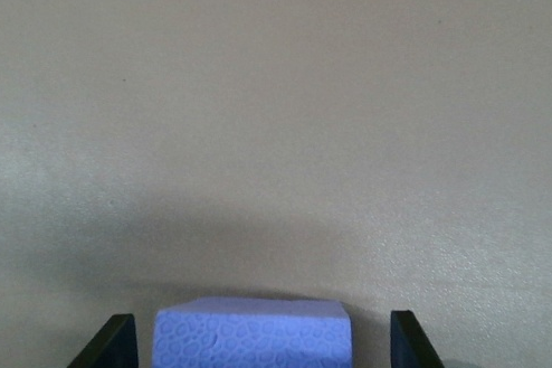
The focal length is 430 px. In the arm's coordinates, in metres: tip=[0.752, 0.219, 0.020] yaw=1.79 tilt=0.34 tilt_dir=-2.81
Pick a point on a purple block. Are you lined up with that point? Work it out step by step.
Purple block: at (251, 361)
Spot straight below the gripper: (264, 319)
Error right in the picture ≈ -0.001 m
Error up in the picture ≈ -0.007 m
Picture right, in the arm's axes = (cos(yaw), sin(yaw)) = (cos(1.79), sin(1.79)) = (-0.217, 0.976)
Picture up, in the arm's axes = (-sin(yaw), cos(yaw)) = (-0.976, -0.217)
Move = error right × picture right + error up × picture up = -0.001 × (-0.217, 0.976) + (-0.007) × (-0.976, -0.217) = (0.007, 0.001) m
New position = tip + move = (0.752, 0.219) + (0.007, 0.001) = (0.759, 0.220) m
Length of the move = √(0.007² + 0.001²) = 0.007 m
Lined up (within 0.02 m)? 0.007 < 0.02, so yes
